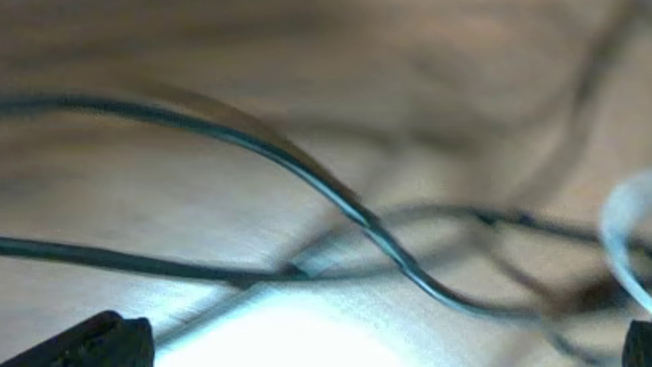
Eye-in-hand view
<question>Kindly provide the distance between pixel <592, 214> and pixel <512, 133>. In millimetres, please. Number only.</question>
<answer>52</answer>
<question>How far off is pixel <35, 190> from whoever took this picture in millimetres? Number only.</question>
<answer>159</answer>
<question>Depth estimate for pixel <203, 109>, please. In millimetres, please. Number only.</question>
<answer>167</answer>
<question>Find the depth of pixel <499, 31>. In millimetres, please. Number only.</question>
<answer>189</answer>
